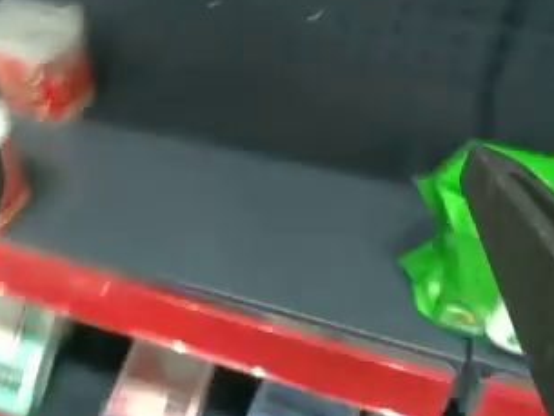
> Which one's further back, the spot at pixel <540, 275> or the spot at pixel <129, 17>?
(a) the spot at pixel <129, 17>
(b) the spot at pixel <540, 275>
a
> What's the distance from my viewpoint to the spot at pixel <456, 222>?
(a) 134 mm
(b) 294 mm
b
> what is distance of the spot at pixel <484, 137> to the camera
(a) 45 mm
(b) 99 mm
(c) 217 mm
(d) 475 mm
d
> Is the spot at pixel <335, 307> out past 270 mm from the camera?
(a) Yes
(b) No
a
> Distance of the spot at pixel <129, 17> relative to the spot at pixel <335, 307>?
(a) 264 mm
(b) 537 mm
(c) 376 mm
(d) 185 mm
c
